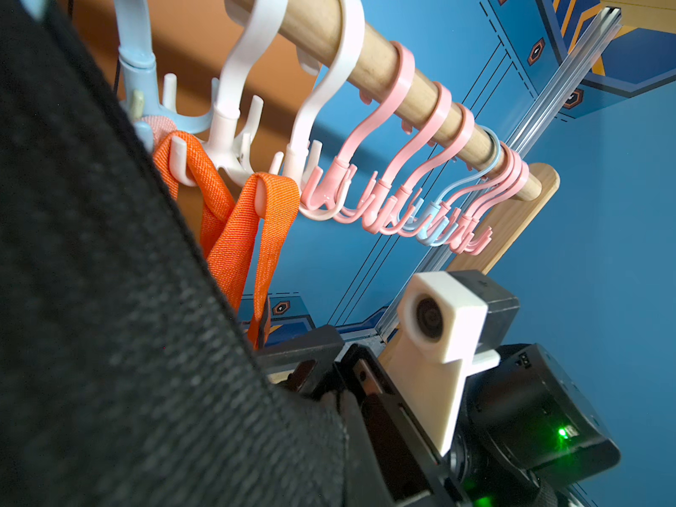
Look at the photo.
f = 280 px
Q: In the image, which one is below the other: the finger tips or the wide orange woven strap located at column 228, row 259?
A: The finger tips appear below the wide orange woven strap located at column 228, row 259 in the image.
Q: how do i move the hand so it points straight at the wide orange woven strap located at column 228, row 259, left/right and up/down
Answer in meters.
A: Jog 0.070 m left and 0.002 m up.
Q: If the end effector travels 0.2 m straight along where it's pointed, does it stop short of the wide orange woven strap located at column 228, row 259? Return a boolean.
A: False
